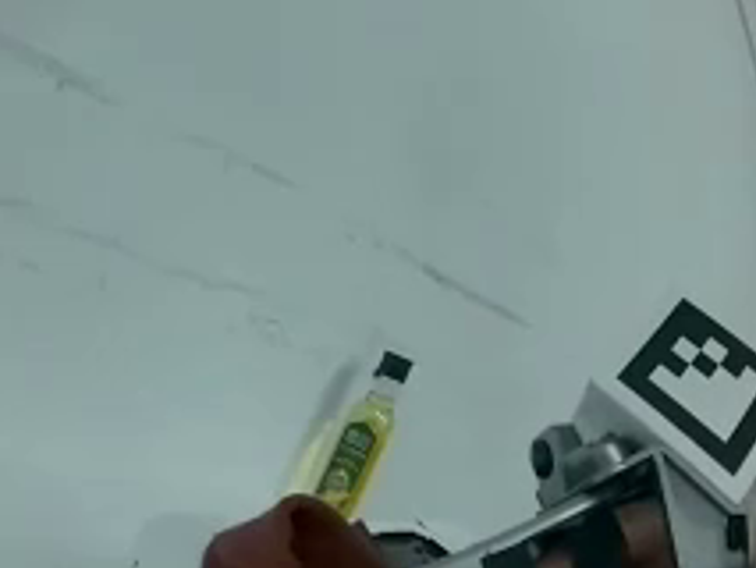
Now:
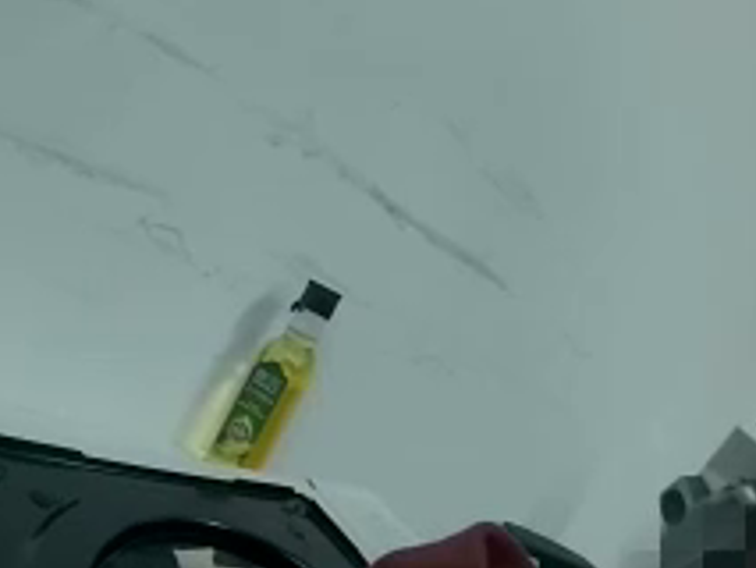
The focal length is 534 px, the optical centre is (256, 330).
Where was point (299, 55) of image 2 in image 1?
[369, 164]
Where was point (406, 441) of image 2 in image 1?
[454, 469]
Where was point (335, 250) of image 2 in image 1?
[397, 320]
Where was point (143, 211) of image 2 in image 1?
[254, 311]
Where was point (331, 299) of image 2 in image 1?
[404, 365]
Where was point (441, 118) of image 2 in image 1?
[476, 197]
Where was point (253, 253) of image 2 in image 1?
[332, 329]
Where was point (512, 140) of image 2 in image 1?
[530, 203]
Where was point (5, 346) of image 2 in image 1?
[146, 436]
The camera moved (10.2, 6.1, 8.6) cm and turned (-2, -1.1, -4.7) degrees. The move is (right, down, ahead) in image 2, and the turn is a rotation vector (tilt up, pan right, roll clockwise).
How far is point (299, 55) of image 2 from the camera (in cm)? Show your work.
Match in image 1: (369, 164)
Lens distortion: too large to triangulate
Depth by eye ≈ 43.0 cm
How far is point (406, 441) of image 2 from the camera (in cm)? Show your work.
Match in image 1: (454, 469)
Lens distortion: too large to triangulate
Depth by eye ≈ 70.5 cm
